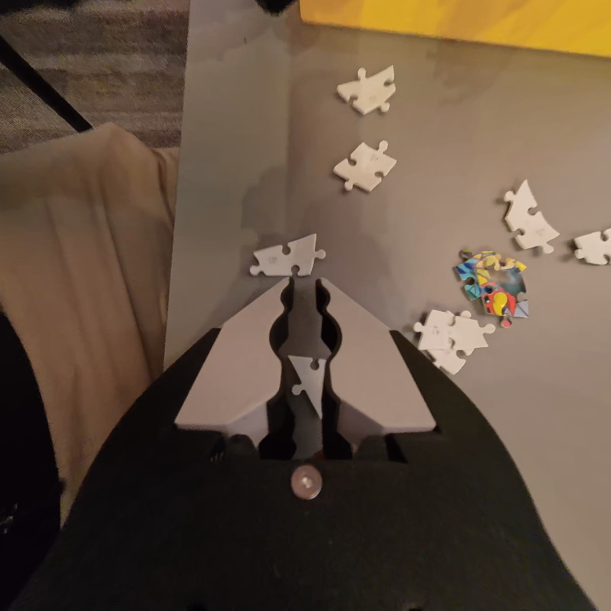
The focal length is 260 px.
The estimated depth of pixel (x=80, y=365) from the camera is 16.0 cm.
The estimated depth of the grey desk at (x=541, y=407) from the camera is 15.1 cm.
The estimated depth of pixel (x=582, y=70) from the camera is 17.7 cm.
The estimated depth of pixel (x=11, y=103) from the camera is 93.8 cm.
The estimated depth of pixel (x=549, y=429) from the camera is 14.9 cm.
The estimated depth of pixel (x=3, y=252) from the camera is 16.9 cm.
